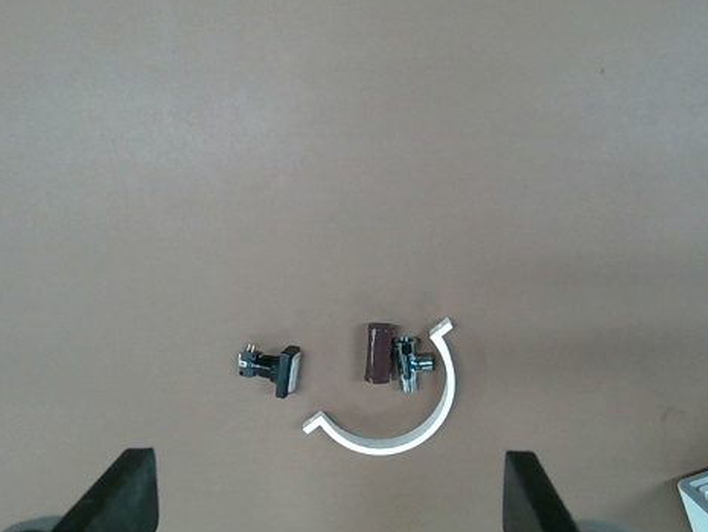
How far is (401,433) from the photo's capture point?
2.169 ft

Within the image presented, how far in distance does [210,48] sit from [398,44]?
193mm

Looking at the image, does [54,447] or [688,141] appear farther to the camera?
[54,447]

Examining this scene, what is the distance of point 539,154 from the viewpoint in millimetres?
615

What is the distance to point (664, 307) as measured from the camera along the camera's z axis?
636 millimetres

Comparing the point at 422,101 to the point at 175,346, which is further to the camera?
the point at 175,346

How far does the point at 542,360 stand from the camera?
25.46 inches

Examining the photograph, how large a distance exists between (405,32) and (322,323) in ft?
1.042

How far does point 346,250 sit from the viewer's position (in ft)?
2.081

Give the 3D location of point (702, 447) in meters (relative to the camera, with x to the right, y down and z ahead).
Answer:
(0.396, 0.206, 0.657)

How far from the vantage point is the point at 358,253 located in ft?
2.081

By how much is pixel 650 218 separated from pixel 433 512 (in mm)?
407

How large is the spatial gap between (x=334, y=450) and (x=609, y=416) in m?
0.312

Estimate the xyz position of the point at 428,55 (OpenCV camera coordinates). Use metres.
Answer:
(0.077, -0.217, 0.603)

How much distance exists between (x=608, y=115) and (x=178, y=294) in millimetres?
495

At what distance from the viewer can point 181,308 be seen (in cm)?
64.7

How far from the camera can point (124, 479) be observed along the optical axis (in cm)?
13.4

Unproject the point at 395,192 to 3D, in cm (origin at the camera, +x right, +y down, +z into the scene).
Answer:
(4.4, -7.7, 62.4)

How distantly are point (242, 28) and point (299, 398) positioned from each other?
398mm

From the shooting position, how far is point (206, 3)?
0.601 m
